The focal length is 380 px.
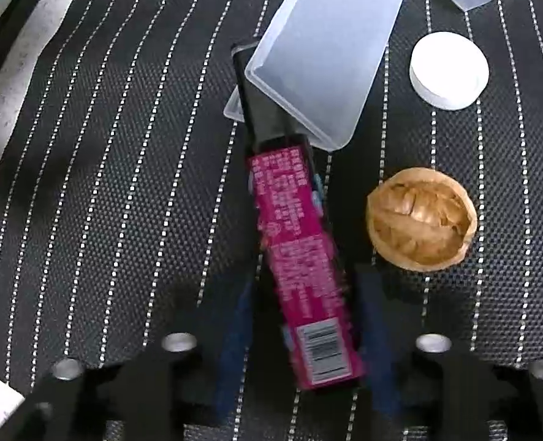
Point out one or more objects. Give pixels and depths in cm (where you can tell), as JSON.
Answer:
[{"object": "walnut shell", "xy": [421, 227], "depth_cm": 11.8}, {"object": "pink box", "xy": [303, 267], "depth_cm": 11.0}, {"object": "clear case", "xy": [334, 28]}]

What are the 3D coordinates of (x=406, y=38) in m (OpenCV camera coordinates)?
(0.060, -0.080, 0.147)

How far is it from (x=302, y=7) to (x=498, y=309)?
12.7 cm

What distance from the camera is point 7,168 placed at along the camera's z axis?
175 mm

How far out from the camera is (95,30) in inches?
7.27

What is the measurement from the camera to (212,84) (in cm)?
15.9

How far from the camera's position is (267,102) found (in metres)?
0.121

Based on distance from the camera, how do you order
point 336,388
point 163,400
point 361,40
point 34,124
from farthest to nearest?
1. point 34,124
2. point 361,40
3. point 336,388
4. point 163,400

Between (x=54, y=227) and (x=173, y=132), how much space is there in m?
0.074

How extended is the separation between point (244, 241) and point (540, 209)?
117 mm

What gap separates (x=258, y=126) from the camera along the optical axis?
0.121 m

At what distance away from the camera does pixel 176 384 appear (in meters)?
0.073

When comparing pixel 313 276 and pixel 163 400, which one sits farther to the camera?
pixel 313 276

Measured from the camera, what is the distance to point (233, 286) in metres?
0.108

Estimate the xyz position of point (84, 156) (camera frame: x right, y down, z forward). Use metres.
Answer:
(-0.090, -0.029, 0.164)

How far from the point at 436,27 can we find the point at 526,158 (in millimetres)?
74

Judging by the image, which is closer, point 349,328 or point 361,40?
point 349,328

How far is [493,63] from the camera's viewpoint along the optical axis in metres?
0.137
